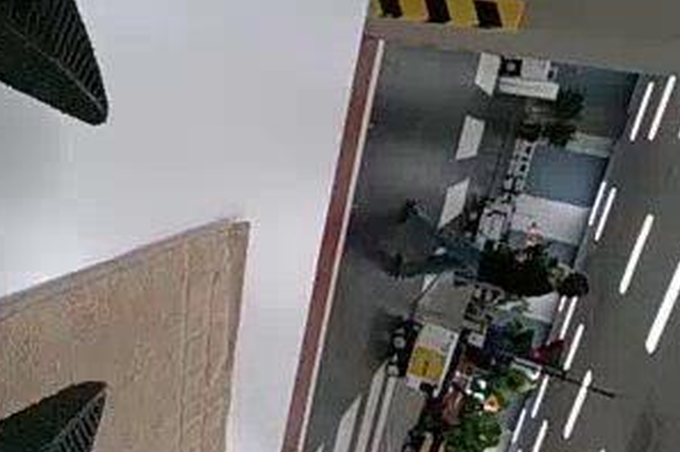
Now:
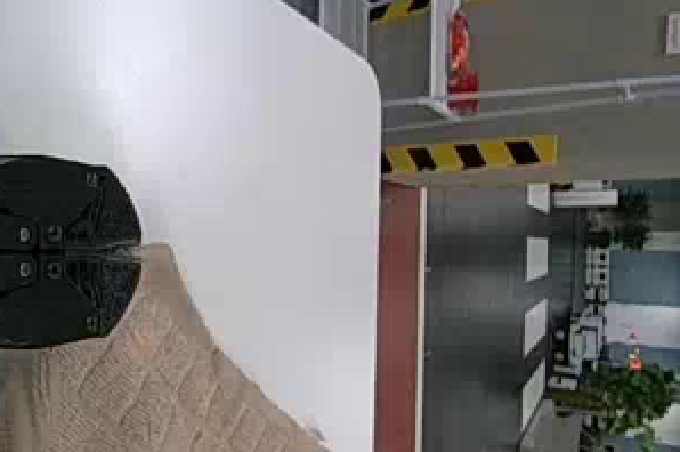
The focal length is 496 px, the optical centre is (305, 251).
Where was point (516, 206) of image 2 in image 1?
[464, 82]
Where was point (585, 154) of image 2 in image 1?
[544, 26]
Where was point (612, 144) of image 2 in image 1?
[571, 21]
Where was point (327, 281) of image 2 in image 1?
[321, 49]
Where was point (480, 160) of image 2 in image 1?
[445, 16]
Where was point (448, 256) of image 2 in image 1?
[390, 119]
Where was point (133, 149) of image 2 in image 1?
out of view
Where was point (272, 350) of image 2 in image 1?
[275, 90]
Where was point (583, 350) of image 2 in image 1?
[489, 231]
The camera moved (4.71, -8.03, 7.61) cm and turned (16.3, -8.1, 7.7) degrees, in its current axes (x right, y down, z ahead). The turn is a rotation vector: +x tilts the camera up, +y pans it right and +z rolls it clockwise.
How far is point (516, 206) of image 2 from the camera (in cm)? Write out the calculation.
Match in image 1: (464, 82)
Lens distortion: small
Without the rotation = (464, 82) rotated by (-16.3, 8.1, -7.7) degrees = (518, 200)
Disparity in y = 200 - 206 = -6 px, too small to triangulate
Estimated depth ≈ 545.7 cm
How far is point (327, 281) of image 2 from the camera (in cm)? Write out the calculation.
Match in image 1: (321, 49)
Lens distortion: small
Without the rotation = (321, 49) rotated by (-16.3, 8.1, -7.7) degrees = (372, 194)
Disparity in y = 194 - 281 = -87 px
Pixels from centre = 194 - 251 = -57 px
Depth = (focal length × move down - pixels from centre × move ahead) / disparity = (496 × (-8.03) - (-57) × 7.61) / (-87) = (-3982.88 - (-433.77)) / (-87) = -3549.11 / (-87) = 40.8 cm
